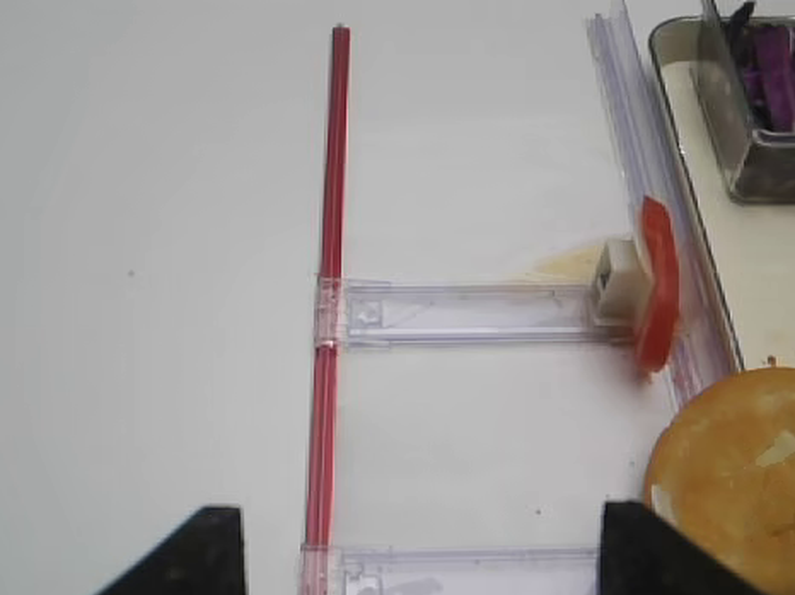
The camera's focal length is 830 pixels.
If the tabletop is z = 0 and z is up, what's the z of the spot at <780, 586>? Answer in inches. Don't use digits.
Two inches
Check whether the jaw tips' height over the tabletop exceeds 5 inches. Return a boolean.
True
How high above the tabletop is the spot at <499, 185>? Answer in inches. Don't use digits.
Zero inches
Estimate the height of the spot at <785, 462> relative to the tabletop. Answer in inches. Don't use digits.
Two inches
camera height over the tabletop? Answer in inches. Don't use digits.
Thirteen inches
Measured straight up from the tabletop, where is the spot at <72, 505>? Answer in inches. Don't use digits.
Zero inches
